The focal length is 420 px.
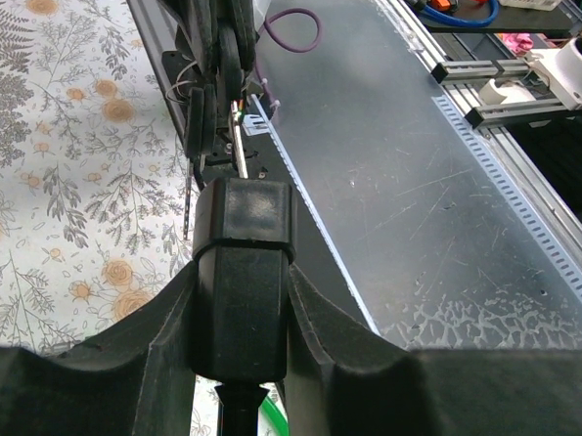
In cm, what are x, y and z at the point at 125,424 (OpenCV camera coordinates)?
(-2.2, 2.8, 5.4)

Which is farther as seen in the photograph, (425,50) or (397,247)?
(425,50)

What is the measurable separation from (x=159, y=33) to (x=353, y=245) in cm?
41.6

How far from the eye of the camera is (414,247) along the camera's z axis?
56.8 centimetres

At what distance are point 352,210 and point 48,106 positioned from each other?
1.314ft

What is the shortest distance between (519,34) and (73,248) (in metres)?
1.157

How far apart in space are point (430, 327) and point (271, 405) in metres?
0.221

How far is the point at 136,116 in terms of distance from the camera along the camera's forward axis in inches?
20.31

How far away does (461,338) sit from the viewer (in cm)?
52.0

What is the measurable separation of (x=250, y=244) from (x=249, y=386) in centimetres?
3.2

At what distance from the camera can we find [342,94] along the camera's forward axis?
2.247 ft

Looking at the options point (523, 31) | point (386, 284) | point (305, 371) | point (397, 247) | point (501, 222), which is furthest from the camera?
point (523, 31)

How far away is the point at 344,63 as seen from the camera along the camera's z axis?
733mm

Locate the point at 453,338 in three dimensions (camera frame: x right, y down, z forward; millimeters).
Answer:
(189, 142, 516)

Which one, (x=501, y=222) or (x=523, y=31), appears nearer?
(x=501, y=222)

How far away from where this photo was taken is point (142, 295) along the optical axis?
406mm

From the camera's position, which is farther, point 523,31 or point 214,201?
point 523,31

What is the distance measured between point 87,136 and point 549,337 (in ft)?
2.068

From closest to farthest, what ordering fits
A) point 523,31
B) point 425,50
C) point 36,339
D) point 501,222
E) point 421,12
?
point 36,339, point 501,222, point 425,50, point 421,12, point 523,31

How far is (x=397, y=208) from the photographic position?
23.41 inches

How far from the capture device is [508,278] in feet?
1.973

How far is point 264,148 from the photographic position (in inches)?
22.05

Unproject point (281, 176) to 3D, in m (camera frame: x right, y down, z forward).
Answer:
(-0.014, -0.053, 0.544)
